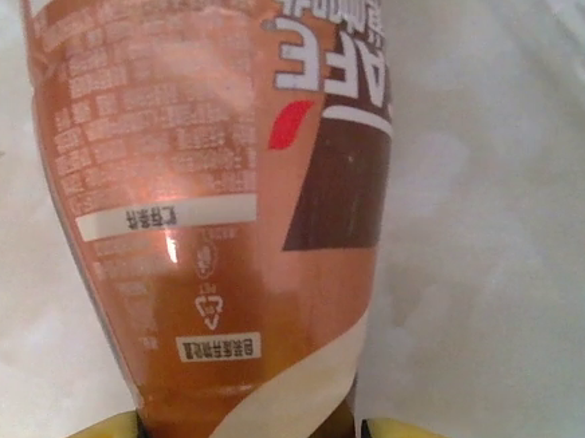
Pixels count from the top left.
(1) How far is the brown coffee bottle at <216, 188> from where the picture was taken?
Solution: 6.2 centimetres
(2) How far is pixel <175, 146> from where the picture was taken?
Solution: 6.2 centimetres
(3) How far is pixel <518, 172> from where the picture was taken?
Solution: 11.2 centimetres
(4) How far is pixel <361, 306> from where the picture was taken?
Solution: 7.2 centimetres
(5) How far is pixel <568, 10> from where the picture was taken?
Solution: 11.7 centimetres
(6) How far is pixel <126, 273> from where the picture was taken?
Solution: 6.5 centimetres
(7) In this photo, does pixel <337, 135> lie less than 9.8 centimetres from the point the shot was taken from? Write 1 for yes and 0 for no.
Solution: 1
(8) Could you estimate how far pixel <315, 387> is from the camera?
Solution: 6.9 centimetres
